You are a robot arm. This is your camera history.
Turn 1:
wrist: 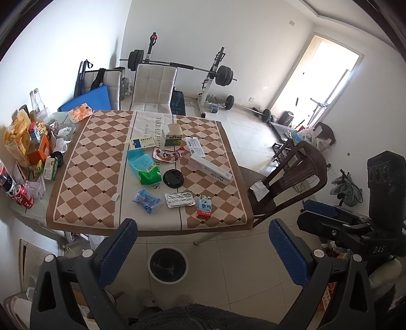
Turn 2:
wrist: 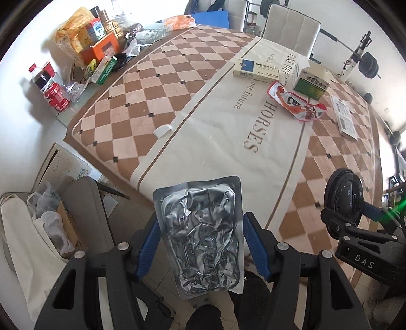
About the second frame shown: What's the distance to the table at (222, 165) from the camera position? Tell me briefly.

The depth is 0.274 m.

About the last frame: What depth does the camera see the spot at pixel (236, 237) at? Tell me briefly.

Around 0.104 m.

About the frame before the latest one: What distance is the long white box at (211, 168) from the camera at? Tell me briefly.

About 0.721 m from the camera.

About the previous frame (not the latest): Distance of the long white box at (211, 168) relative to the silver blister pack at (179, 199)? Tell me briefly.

I'd say 0.208 m.

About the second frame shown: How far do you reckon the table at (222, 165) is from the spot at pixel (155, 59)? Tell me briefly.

Estimated: 0.411 m.

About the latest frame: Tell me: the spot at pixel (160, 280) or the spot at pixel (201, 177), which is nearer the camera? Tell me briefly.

The spot at pixel (201, 177) sits closer.

